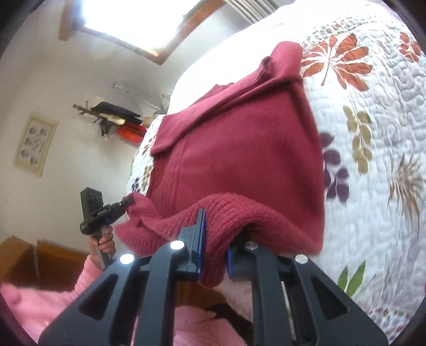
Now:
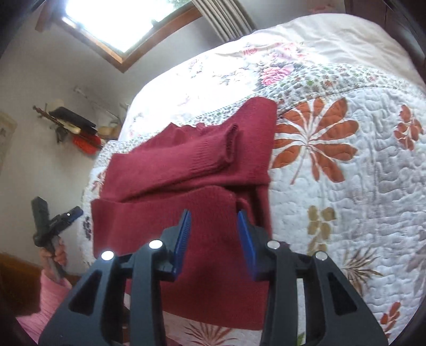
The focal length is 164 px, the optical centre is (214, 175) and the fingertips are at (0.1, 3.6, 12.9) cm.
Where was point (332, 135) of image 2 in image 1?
[349, 58]
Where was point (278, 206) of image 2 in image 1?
[314, 101]
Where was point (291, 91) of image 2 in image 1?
[310, 37]
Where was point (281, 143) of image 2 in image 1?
[307, 63]
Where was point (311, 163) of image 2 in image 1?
[336, 76]
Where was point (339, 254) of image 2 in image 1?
[386, 161]
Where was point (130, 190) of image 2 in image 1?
[183, 127]
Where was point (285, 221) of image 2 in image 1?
[323, 114]
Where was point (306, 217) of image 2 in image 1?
[342, 113]
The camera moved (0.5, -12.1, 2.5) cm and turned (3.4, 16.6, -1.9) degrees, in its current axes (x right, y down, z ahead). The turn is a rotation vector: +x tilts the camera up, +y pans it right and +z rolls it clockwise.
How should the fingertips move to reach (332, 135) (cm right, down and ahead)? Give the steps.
Same point in image 1: (349, 58)
Lens distortion: too large to triangulate
Depth by eye ≈ 19.4 cm
Right of the camera ≈ 17.9 cm
Down from the camera ≈ -6.1 cm
From the fingertips = (right, down, depth) − fingertips = (17.9, -6.1, 19.4) − (0.1, 3.6, 12.9) = (17.8, -9.7, 6.5) cm
Between the fingers? no
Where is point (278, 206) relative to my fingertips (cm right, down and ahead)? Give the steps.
Same point in image 1: (314, 101)
Lens distortion: too large to triangulate
Depth by eye ≈ 18.6 cm
Right of the camera ≈ 7.8 cm
Down from the camera ≈ 3.8 cm
From the fingertips = (right, down, depth) − fingertips = (7.8, 3.8, 18.6) − (0.1, 3.6, 12.9) = (7.7, 0.2, 5.7) cm
Between the fingers? no
